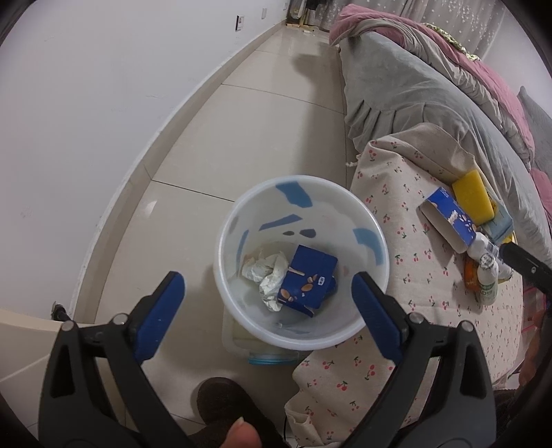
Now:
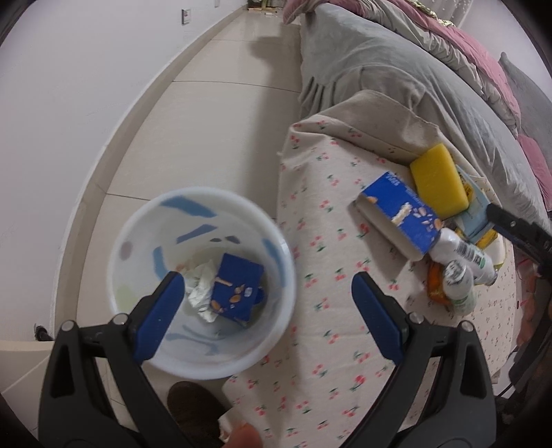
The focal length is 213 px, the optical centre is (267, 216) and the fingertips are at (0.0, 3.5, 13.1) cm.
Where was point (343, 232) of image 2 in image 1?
[414, 227]
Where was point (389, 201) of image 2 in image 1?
[444, 207]
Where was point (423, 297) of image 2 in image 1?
[462, 285]
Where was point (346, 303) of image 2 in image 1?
[421, 279]
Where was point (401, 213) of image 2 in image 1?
[452, 217]
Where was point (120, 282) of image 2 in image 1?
[225, 256]
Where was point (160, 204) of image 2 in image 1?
[275, 186]
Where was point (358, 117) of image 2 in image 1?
[422, 143]
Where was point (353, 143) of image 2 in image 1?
[414, 163]
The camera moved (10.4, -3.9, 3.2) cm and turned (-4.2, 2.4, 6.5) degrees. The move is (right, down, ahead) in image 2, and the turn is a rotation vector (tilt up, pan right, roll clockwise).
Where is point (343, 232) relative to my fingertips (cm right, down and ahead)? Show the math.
Match in image 1: (414, 227)
Lens distortion: too large to triangulate
Estimated depth ≈ 19.6 cm
Right of the camera ≈ 7.3 cm
Down from the camera ≈ 1.5 cm
Offset = (right, down, depth) − fingertips = (7.3, 1.5, 19.6) − (0.0, 3.5, 13.1) = (7.3, -2.0, 6.5) cm
Would closing now pinch that exact spot? no
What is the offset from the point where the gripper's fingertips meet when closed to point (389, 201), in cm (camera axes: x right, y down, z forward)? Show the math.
Match in image 1: (444, 207)
Lens distortion: too large to triangulate
Estimated depth ≈ 18.6 cm
Right of the camera ≈ 12.1 cm
Down from the camera ≈ -1.6 cm
Offset = (right, down, depth) − fingertips = (12.1, -1.6, 18.6) − (0.0, 3.5, 13.1) = (12.1, -5.1, 5.5) cm
Would closing now pinch that exact spot? no
